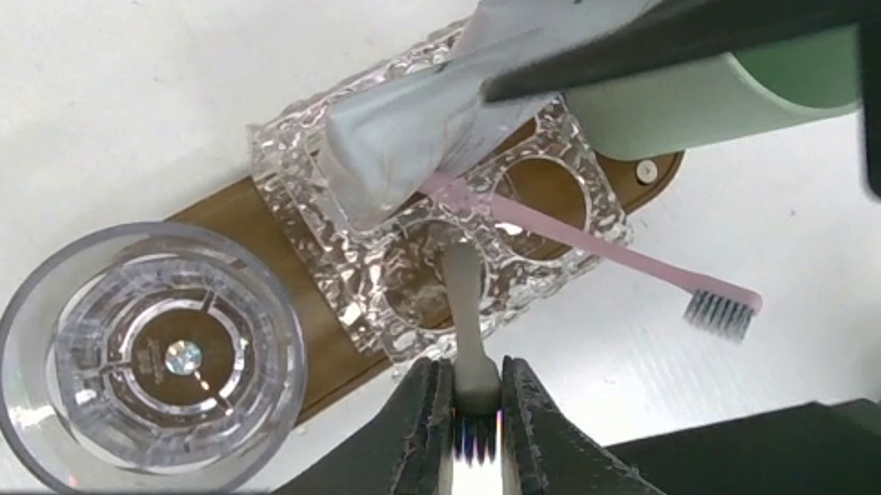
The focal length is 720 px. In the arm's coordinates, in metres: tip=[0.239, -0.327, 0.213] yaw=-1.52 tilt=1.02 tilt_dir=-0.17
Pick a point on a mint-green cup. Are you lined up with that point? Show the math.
Mint-green cup: at (790, 82)
Spot straight below the gripper: (478, 375)
Offset right in the image ≈ 0.154 m
Offset up in the image ≈ 0.113 m
Image right, in the arm's axes = (cos(yaw), sin(yaw)) = (cos(-1.52), sin(-1.52)) = (0.051, -0.999)
Image up, in the arm's axes = (-sin(yaw), cos(yaw)) = (0.999, 0.051)
Move = offset right × image right + offset up × image up = 0.154 × (0.051, -0.999) + 0.113 × (0.999, 0.051) = (0.121, -0.148) m
Goal = tip + move = (0.239, -0.327) + (0.121, -0.148) = (0.360, -0.475) m
Length of the move = √(0.121² + (-0.148)²) = 0.191 m
Lined up (within 0.02 m)? 0.191 ≥ 0.02, so no
